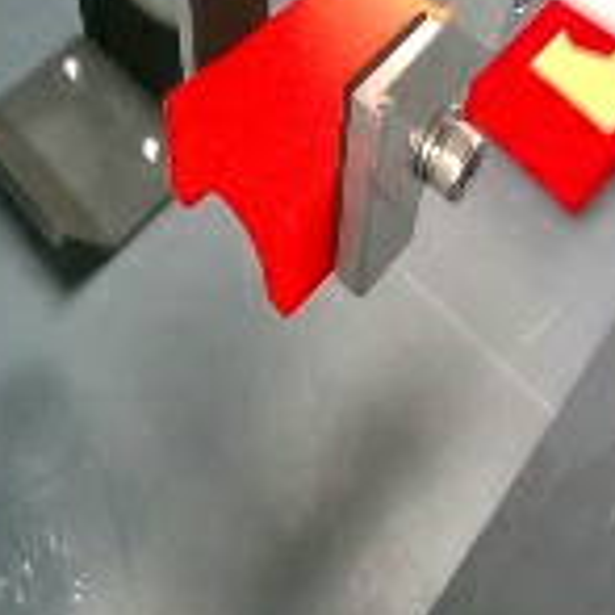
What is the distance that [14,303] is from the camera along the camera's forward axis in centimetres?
32.7

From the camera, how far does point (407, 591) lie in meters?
0.277

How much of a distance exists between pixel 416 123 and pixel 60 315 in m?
0.261

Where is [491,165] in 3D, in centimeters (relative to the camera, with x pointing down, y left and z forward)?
(-6.2, -10.7, 38.7)

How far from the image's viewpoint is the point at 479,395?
32.0cm

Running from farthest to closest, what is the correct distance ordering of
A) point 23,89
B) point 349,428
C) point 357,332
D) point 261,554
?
point 23,89
point 357,332
point 349,428
point 261,554

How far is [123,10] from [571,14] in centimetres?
25.0

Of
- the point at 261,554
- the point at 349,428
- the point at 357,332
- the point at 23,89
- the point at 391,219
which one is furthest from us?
the point at 23,89

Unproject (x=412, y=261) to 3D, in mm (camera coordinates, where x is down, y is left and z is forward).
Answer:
(-19, -55, 353)

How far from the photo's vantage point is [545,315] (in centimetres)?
34.3

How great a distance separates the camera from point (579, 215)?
37.3cm

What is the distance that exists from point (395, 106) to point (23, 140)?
1.036 ft

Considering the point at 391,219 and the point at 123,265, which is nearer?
the point at 391,219

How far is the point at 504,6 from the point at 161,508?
23.4cm

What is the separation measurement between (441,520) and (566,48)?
204 mm

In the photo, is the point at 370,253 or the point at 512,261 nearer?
the point at 370,253

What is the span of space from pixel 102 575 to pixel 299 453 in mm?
94

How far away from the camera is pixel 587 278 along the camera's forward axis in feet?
1.163

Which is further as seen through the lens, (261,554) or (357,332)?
(357,332)

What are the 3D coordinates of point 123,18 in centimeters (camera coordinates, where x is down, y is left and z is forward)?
(-12.4, 10.6, 36.6)

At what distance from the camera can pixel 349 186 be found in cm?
11.5

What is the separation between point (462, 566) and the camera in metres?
0.274

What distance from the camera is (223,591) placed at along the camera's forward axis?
0.271 meters
